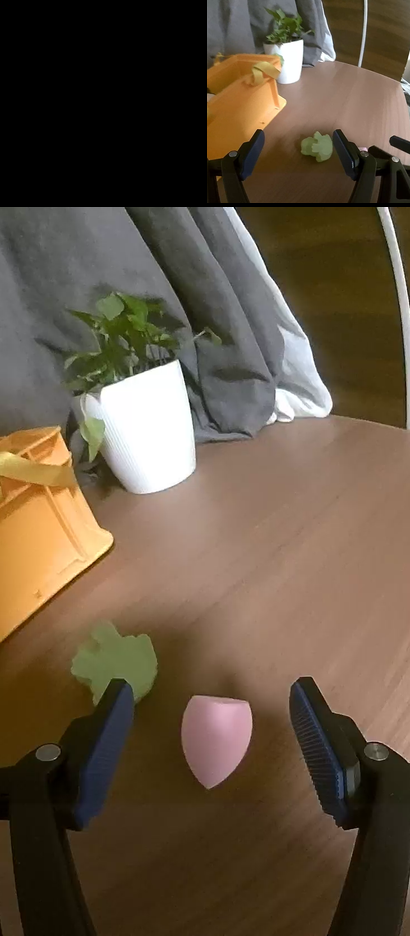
Prompt: Roughly how far is the green soft toy located at x=317, y=148 from the green plant located at x=284, y=30 in the actual scene (metres)? Roughly is fine. Just the number.
Response: 0.30

Prompt: How far apart, point to point, are the spot at pixel x=228, y=147 and the orange basket located at x=228, y=112 (metres)? Roughly is fine. Just the number.
Response: 0.08

Prompt: How far into the scene is the green plant located at x=284, y=30, counting from the camera (metres)? Roughly is fine. Just the number.
Response: 0.27

Prompt: What distance is the green soft toy located at x=317, y=148 from the camera at (metres)? Roughly is fine. Just the number.
Response: 0.19

Prompt: distance camera the orange basket located at x=228, y=112
[metres] Roughly is fine. Just the number.
Response: 0.16

